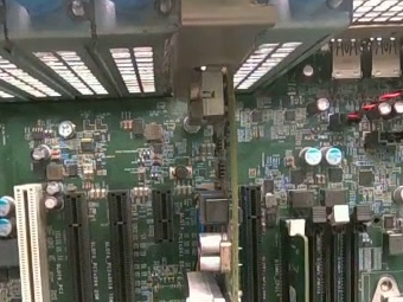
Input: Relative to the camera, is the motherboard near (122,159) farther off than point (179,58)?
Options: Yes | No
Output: Yes
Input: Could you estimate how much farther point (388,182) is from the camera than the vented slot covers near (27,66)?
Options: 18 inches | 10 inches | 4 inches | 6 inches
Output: 4 inches
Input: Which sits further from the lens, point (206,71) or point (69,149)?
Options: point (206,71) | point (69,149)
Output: point (69,149)
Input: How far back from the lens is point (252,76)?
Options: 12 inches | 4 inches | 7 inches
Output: 7 inches
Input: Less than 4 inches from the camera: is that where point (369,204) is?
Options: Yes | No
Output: No
